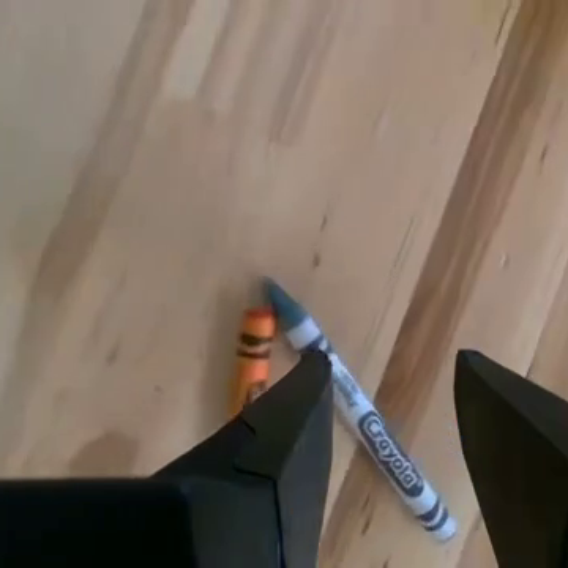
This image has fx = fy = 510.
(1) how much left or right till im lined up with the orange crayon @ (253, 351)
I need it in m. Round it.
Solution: Left 0.04 m.
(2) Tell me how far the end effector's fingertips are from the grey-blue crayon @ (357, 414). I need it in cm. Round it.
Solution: About 4 cm.
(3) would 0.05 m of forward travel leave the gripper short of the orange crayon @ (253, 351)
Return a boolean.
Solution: False
